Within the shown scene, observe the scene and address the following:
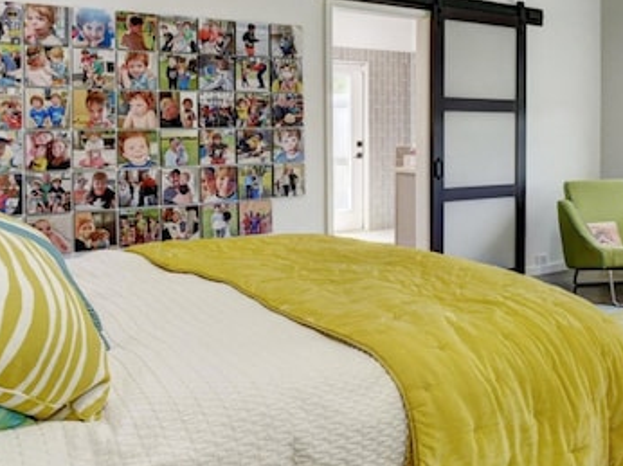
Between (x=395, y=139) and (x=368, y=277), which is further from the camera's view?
(x=395, y=139)

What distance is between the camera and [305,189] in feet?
16.5

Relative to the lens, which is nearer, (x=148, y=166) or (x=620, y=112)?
(x=148, y=166)

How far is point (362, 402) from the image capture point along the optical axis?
5.04 feet

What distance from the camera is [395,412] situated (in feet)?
5.11

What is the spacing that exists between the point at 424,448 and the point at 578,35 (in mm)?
5694

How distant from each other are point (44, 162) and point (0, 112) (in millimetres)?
323

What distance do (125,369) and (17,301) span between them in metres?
0.36

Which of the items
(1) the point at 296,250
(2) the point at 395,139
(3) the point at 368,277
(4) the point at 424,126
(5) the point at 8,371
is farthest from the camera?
(2) the point at 395,139

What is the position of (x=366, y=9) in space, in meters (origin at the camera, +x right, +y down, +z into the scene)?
(0.39, -1.55, 5.26)

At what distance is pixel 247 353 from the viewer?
166 cm

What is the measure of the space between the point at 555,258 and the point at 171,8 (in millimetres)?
3777

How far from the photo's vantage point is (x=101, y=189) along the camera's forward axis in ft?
14.5

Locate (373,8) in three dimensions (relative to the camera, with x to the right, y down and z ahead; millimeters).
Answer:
(437, -1565, 5253)

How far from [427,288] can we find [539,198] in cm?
437

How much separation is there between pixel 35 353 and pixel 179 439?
10.9 inches

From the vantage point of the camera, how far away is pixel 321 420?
4.88ft

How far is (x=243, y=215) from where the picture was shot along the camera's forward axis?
15.8 ft

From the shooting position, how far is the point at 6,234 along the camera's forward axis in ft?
5.18

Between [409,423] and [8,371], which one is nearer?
[8,371]

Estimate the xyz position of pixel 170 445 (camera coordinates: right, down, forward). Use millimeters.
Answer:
(-237, 364, 1350)

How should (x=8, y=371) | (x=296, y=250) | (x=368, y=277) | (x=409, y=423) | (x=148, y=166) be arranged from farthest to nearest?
(x=148, y=166) → (x=296, y=250) → (x=368, y=277) → (x=409, y=423) → (x=8, y=371)

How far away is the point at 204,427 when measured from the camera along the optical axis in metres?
1.39
